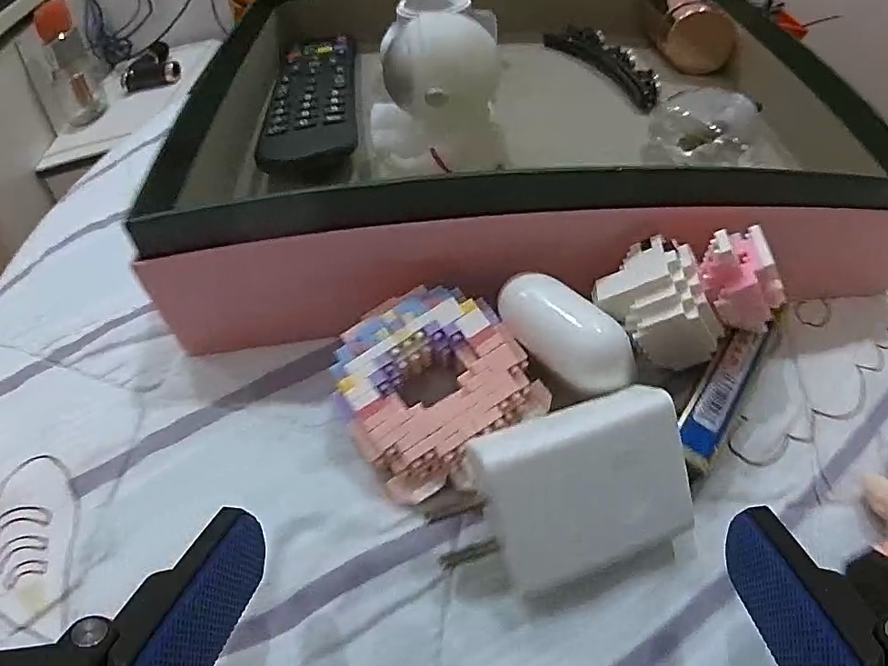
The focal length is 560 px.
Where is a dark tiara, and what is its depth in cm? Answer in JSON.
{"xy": [609, 58], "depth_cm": 27.9}
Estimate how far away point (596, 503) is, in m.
0.126
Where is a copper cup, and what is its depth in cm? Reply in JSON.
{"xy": [695, 26], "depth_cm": 26.8}
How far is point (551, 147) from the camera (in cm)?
23.8
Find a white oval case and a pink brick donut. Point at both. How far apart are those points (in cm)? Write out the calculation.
White oval case: pixel (565, 335), depth ≈ 14.4 cm
Pink brick donut: pixel (427, 390), depth ≈ 15.1 cm
Offset in the image plane ≈ 3.9 cm
Depth offset = 15.1 − 14.4 = 0.7 cm
Straight-line distance = √(offset in the image plane² + depth offset²) = √(3.9² + 0.7²) = 4.0 cm
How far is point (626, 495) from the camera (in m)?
0.128
